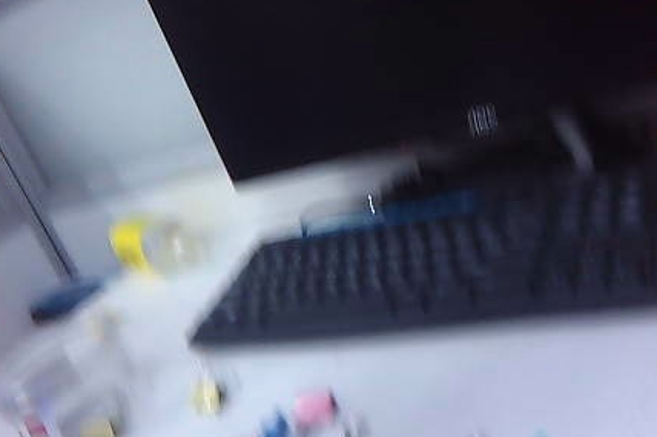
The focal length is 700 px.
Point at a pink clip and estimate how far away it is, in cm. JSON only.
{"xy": [313, 407], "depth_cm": 42.7}
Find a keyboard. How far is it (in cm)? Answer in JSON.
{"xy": [562, 239], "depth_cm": 45.4}
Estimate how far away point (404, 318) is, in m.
0.46
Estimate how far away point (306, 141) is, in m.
0.62
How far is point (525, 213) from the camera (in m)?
0.50
